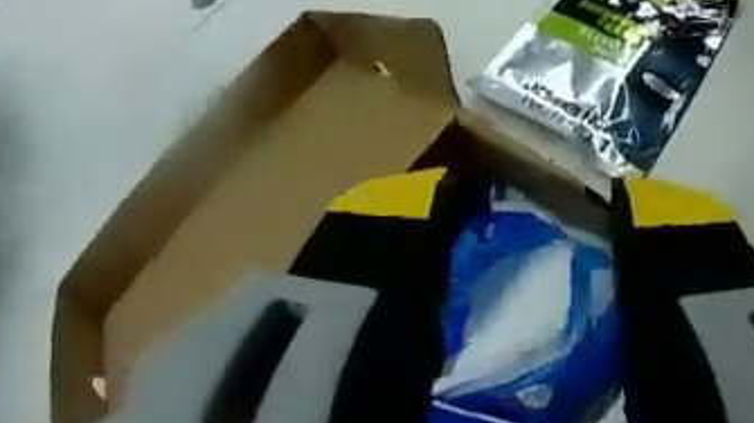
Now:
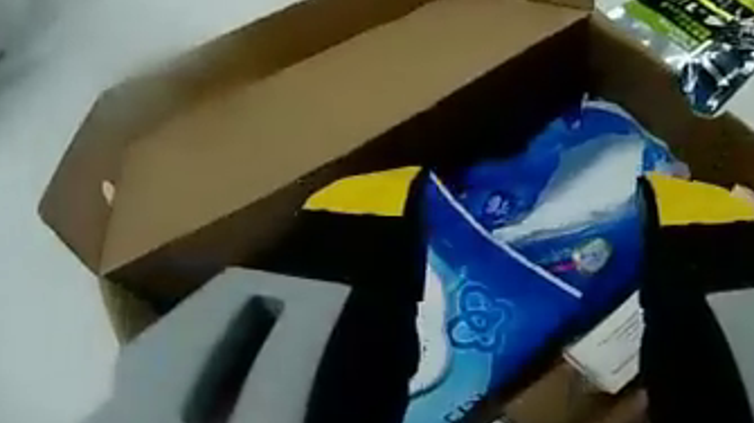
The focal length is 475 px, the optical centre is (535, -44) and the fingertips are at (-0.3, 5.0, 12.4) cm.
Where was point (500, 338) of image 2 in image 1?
out of view
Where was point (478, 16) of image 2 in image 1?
[356, 106]
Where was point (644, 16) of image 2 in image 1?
[561, 30]
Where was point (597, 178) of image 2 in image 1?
[521, 305]
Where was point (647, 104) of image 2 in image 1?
[558, 199]
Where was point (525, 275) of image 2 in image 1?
[471, 420]
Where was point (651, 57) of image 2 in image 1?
[546, 144]
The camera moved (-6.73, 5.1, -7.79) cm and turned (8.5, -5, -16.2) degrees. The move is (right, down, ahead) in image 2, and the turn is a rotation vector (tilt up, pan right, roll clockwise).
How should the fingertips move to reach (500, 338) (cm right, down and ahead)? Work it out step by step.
Match in image 1: out of view, so can't triangulate
Depth by eye ≈ 15.4 cm
Right of the camera ≈ -1.5 cm
Down from the camera ≈ 16.3 cm
From the fingertips = (right, down, depth) - fingertips = (-1.5, 16.3, 15.4) - (-0.3, 5.0, 12.4) = (-1.2, 11.3, 3.0) cm
Between the fingers? no
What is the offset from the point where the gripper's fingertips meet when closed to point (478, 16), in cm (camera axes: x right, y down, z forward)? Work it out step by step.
Match in image 1: (356, 106)
Lens distortion: too large to triangulate
Depth by eye ≈ 29.7 cm
Right of the camera = (x - centre x) × depth / focal length = (478 - 535) × 29.7 / 475 = -3.6 cm
Down from the camera = (y - centre y) × depth / focal length = (16 - (-44)) × 29.7 / 475 = 3.8 cm
From the fingertips = (right, down, depth) - fingertips = (-3.6, 3.8, 29.7) - (-0.3, 5.0, 12.4) = (-3.3, -1.2, 17.3) cm
Between the fingers? no
